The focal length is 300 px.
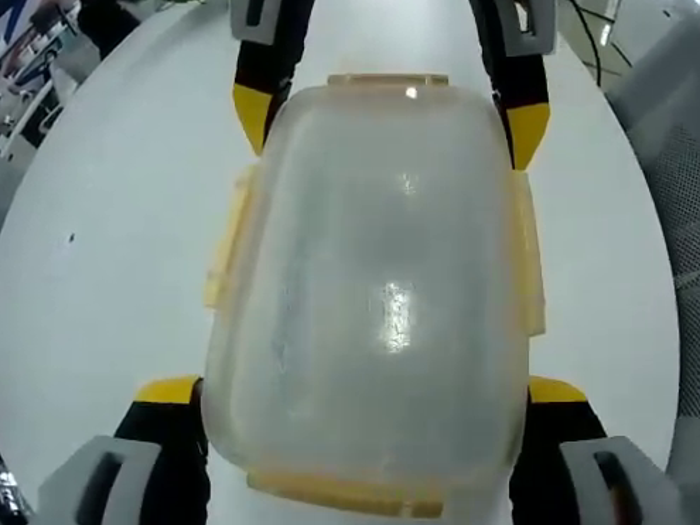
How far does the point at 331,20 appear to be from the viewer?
0.30m

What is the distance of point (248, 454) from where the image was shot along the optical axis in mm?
87

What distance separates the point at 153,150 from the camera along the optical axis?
10.66 inches

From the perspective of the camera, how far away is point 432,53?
23.8 centimetres

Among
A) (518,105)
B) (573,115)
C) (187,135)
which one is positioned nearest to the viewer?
(518,105)

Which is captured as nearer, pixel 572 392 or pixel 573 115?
pixel 572 392

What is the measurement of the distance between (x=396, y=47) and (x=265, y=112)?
0.694ft

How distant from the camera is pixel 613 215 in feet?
0.49

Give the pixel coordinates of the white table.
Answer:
(113, 224)

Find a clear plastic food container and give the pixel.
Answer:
(374,293)

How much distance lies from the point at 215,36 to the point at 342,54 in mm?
306

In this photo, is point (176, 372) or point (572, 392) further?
point (176, 372)

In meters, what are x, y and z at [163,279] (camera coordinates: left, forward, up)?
(0.148, 0.204, -0.016)

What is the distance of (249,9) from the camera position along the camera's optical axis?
87 mm

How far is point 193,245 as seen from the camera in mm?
208

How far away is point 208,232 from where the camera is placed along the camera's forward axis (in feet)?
0.68

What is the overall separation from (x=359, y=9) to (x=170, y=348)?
449mm

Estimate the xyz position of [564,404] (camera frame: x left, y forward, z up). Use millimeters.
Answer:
(-69, 72, -49)

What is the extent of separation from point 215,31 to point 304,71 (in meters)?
0.32
